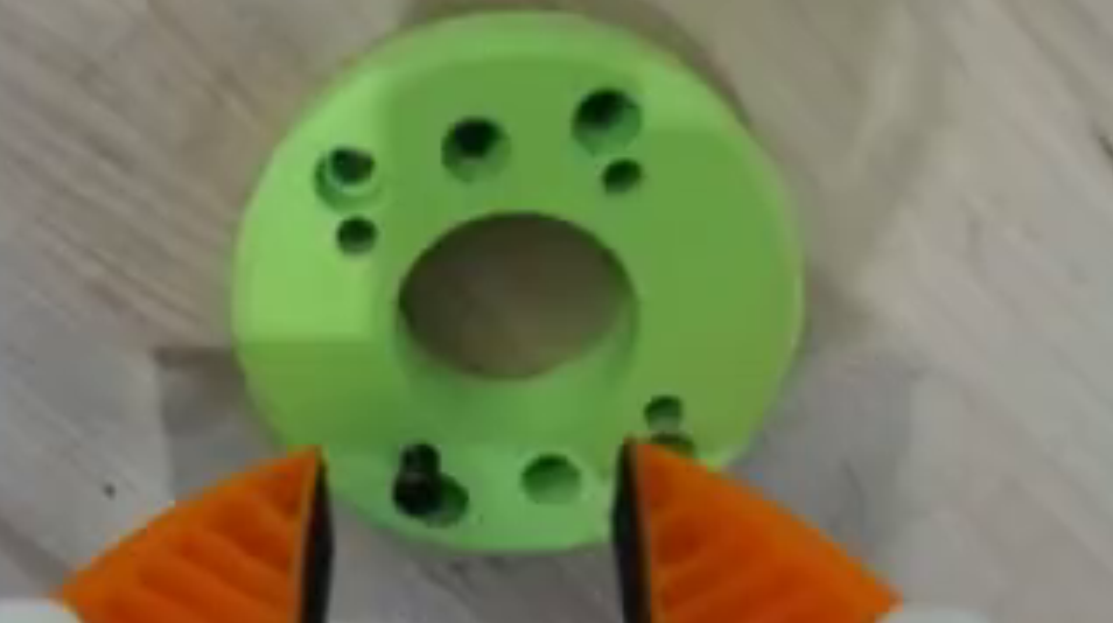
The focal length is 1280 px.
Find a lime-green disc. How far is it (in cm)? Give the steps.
Position in the image: (509, 113)
Edges: (236, 281), (799, 281)
Size in the image = 799 - 236 = 563 px
Physical size: about 8.6 cm
Distance = focal length * physical size / size in the image = 1280 * 8.6 / 563 = 19.6 cm
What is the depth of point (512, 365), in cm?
21.9
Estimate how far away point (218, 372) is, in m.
0.225
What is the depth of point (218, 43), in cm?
19.7
